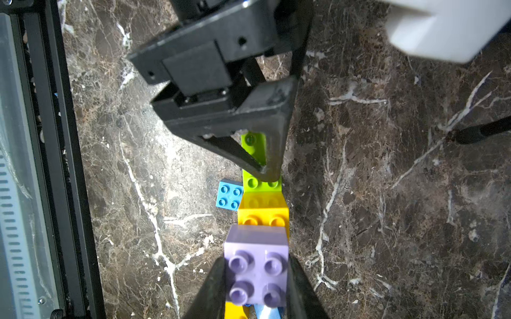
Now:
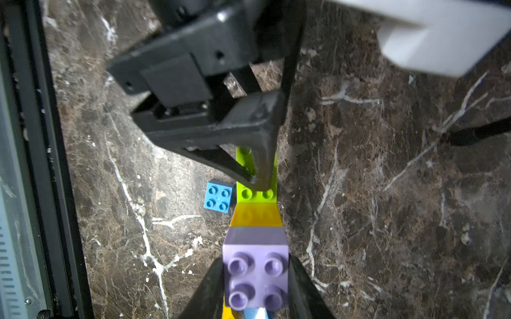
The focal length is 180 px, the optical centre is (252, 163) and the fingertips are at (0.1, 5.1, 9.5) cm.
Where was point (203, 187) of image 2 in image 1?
[215, 186]
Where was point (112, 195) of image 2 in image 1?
[125, 195]
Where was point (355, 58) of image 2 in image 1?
[361, 60]
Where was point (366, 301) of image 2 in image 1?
[375, 298]
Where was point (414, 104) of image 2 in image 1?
[420, 104]
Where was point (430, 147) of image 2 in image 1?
[436, 145]
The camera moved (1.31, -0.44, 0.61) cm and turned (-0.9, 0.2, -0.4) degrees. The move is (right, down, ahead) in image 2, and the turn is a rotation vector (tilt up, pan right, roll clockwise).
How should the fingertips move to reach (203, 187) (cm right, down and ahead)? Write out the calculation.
In image 1: (215, 186)
Lens distortion: small
With the camera's turn undone = (215, 186) rotated by (0.9, -0.2, 0.4) degrees = (214, 183)
Parallax in x = 214 - 203 = 11 px
Pixels from centre = 214 - 252 = -38 px
Depth = (focal length × move right - pixels from centre × move ahead) / parallax = (180 × 1.31 - (-38) × 0.61) / 11 = (235.8 - (-23.18)) / 11 = 258.98 / 11 = 23.5 cm
Right of the camera ≈ -6.4 cm
Down from the camera ≈ 2.8 cm
Offset = (right, down, depth) - fingertips = (-6.4, 2.8, 23.5) - (0.1, 5.1, 9.5) = (-6.5, -2.3, 14.0) cm
Between the fingers? no
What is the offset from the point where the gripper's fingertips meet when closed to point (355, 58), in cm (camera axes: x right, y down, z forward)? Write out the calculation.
In image 1: (361, 60)
Lens distortion: small
With the camera's turn undone = (361, 60) rotated by (0.9, -0.2, 0.4) degrees = (362, 57)
Parallax in x = 362 - 355 = 7 px, too small to triangulate
Depth ≈ 21.4 cm
Right of the camera ≈ 12.2 cm
Down from the camera ≈ -11.8 cm
Offset = (right, down, depth) - fingertips = (12.2, -11.8, 21.4) - (0.1, 5.1, 9.5) = (12.1, -16.9, 11.9) cm
Between the fingers? no
